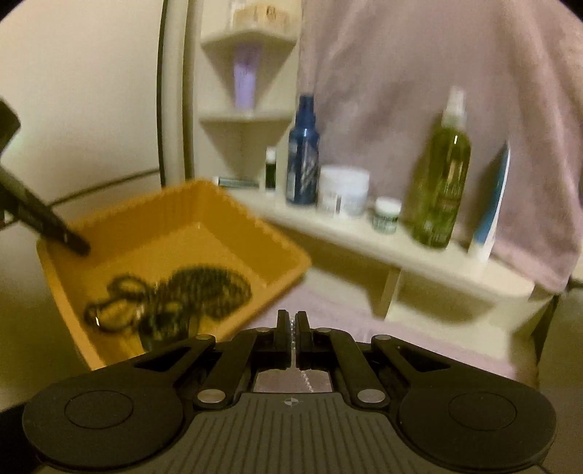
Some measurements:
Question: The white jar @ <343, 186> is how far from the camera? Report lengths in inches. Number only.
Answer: 12.2

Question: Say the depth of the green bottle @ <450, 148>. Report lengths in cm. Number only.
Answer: 23.0

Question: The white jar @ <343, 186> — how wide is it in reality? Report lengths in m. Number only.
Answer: 0.061

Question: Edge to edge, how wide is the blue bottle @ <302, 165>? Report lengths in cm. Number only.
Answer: 3.9

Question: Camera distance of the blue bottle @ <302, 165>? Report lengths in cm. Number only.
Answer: 34.2

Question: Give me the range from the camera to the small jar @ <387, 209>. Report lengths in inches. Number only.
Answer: 11.9

